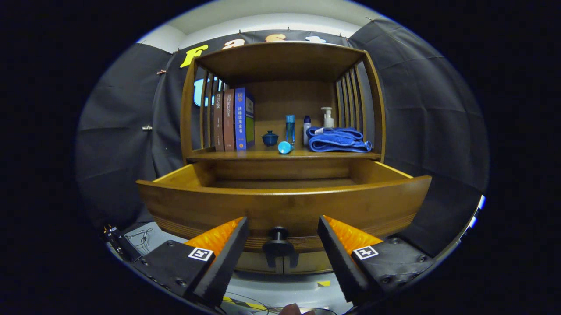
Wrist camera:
can see the small dark blue lidded cup:
true
pixel of the dark cap:
[307, 119]
white pump dispenser pixel:
[327, 117]
